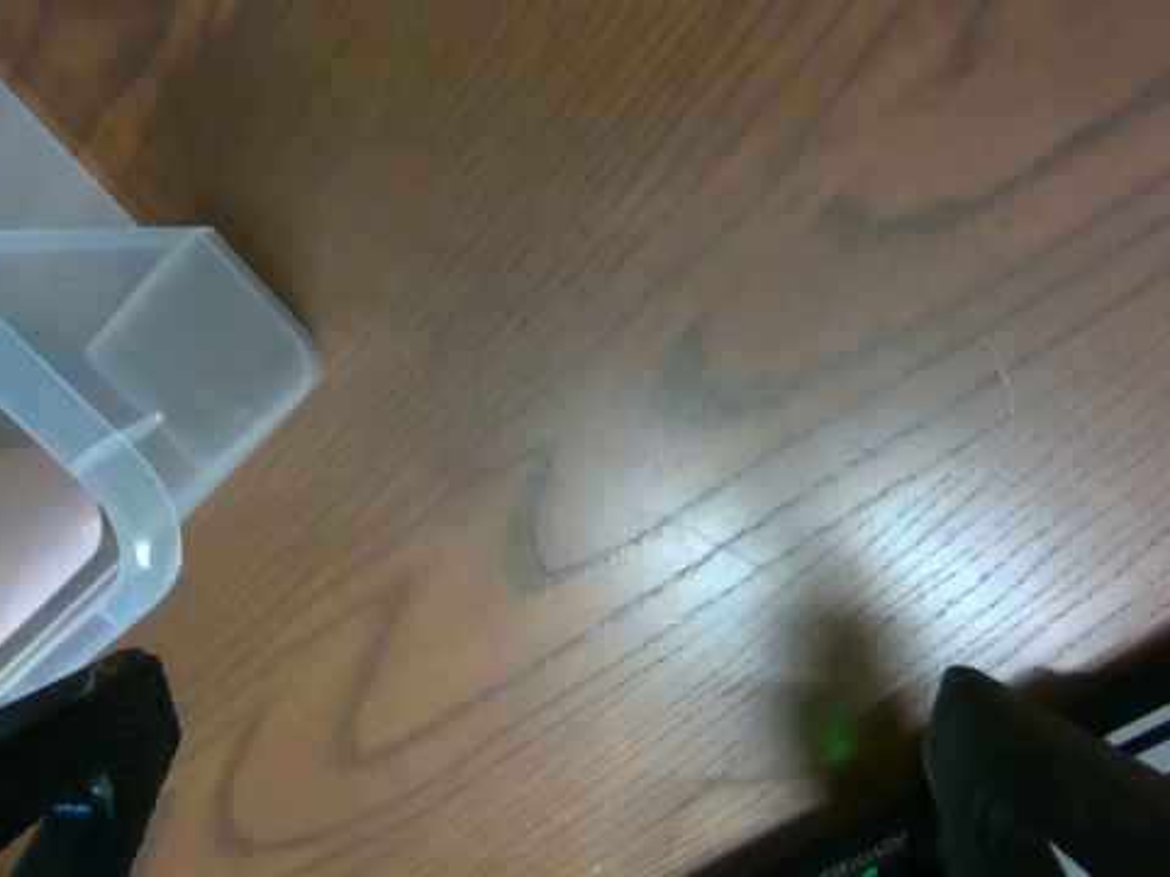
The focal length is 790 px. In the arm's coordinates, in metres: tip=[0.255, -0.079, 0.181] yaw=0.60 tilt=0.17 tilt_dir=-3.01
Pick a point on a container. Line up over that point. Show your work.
Container: pixel (120, 337)
Spot straight below the gripper: (624, 345)
Offset right in the picture ≈ -0.192 m
Offset up in the picture ≈ -0.004 m
Picture right, in the arm's axes = (cos(yaw), sin(yaw)) = (cos(0.60), sin(0.60)) = (0.825, 0.565)
Picture up, in the arm's axes = (-sin(yaw), cos(yaw)) = (-0.565, 0.825)
Move = offset right · picture right + offset up · picture up = -0.192 · (0.825, 0.565) + (-0.004) · (-0.565, 0.825) = (-0.156, -0.112) m
New position = tip + move = (0.255, -0.079) + (-0.156, -0.112) = (0.099, -0.191) m
Length of the move = √((-0.156)² + (-0.112)²) = 0.192 m
Lined up before the move (within 0.02 m)? 0.192 ≥ 0.02, so no
